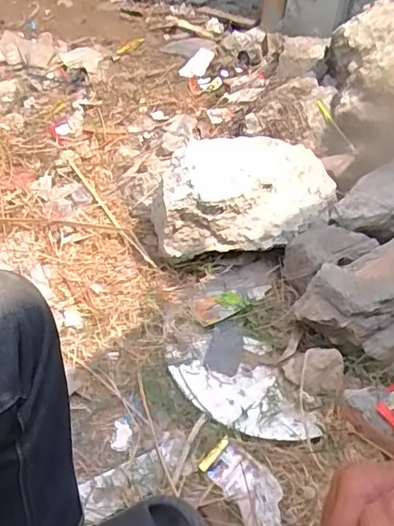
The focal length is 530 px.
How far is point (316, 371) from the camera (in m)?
0.865
